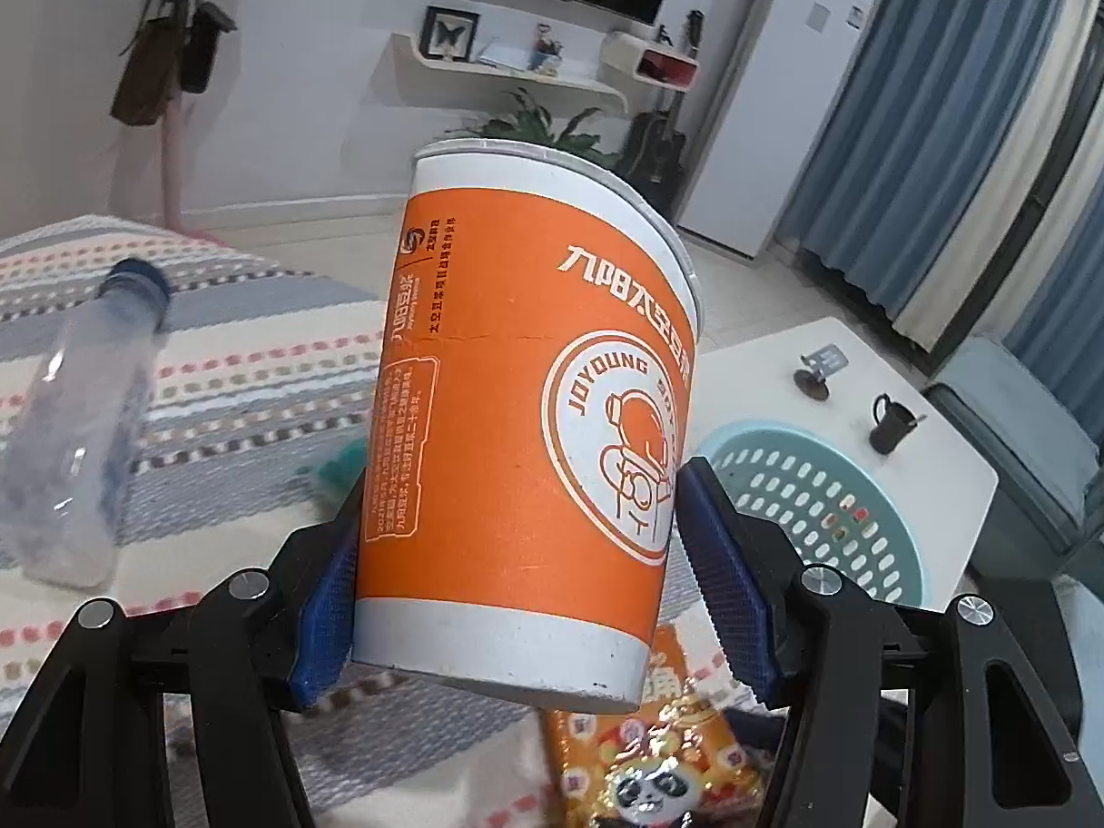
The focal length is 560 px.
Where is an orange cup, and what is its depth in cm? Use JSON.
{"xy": [530, 407], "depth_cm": 8.8}
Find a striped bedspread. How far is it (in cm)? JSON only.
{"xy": [429, 788], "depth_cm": 14.5}
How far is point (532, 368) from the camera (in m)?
0.09
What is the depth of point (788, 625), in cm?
7.0
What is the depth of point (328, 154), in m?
1.67
